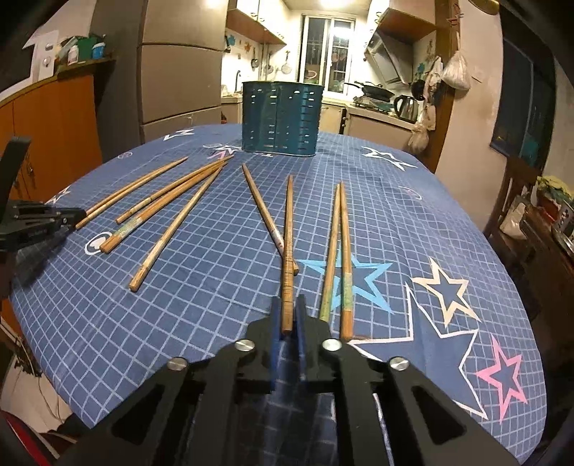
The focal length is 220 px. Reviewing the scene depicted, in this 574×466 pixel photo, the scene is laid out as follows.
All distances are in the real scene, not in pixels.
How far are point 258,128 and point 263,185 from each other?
16.9 centimetres

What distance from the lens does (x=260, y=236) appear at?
0.623 ft

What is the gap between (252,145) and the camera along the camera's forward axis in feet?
1.28

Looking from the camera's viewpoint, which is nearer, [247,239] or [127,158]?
[247,239]

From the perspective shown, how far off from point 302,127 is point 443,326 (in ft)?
1.19

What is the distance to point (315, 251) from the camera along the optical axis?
0.18 meters

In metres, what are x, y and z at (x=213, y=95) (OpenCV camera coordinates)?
(-0.387, -0.797, 0.947)

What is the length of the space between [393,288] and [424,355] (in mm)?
57

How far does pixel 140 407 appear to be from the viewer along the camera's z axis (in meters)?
0.04

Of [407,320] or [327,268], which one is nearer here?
[407,320]

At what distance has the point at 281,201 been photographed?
24.1 centimetres

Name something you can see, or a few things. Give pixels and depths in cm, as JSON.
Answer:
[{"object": "slotted teal metal utensil holder", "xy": [280, 118], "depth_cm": 34.8}, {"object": "neighbour", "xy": [266, 212], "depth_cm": 21.1}]

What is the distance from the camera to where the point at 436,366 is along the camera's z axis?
0.10 m

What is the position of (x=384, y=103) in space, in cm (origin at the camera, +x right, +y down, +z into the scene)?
(87.3, -125.6, 152.9)

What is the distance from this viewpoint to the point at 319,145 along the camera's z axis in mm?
465

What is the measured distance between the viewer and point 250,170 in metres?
0.31

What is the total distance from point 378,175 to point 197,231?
30.9cm
